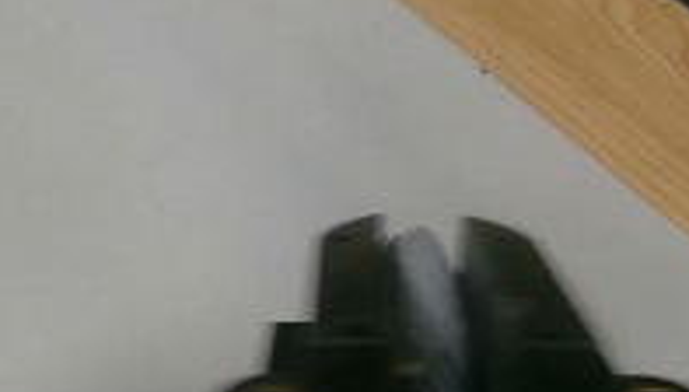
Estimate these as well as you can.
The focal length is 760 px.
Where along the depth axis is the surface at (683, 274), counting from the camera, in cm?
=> 22 cm
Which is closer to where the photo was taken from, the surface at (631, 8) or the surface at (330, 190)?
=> the surface at (330, 190)
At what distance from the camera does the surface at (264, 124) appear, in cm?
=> 25 cm
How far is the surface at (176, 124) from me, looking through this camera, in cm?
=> 25 cm
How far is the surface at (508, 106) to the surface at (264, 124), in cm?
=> 8 cm
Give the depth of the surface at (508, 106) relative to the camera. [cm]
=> 25 cm
